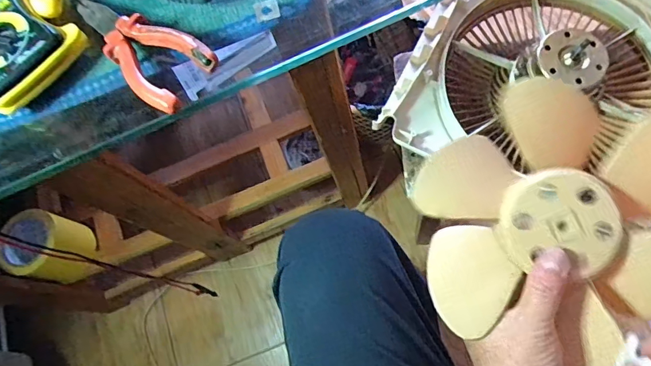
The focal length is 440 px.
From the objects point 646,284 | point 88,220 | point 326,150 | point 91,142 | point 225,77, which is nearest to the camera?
point 91,142

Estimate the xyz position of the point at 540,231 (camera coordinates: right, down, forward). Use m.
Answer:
(0.170, 0.038, 0.340)

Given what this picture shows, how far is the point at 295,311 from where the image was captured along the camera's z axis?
403 millimetres

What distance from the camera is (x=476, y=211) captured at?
0.36 meters

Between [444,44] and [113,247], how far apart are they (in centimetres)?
68.6

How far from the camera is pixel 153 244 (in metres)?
0.92

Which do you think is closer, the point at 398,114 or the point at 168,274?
the point at 398,114

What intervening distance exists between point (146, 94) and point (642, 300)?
412 mm

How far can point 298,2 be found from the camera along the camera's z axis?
0.34 metres

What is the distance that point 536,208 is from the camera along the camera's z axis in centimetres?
34.2

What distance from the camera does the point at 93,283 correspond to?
0.88 meters

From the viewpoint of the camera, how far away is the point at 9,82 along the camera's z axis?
0.997 ft

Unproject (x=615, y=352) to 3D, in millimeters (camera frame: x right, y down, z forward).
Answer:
(223, 130, 328)

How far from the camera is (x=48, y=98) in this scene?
0.33 m

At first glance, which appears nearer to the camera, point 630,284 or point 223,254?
point 630,284

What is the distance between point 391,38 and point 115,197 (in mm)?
649

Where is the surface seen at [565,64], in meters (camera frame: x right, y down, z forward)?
(0.276, -0.136, 0.495)

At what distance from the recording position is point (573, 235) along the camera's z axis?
0.34 m

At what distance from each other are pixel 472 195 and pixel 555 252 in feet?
0.26

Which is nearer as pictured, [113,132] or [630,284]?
[113,132]

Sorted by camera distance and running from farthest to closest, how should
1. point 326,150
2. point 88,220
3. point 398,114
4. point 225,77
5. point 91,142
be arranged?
point 225,77 → point 88,220 → point 326,150 → point 398,114 → point 91,142

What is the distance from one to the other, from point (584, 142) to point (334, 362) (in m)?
0.28

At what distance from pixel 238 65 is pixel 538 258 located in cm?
74.5
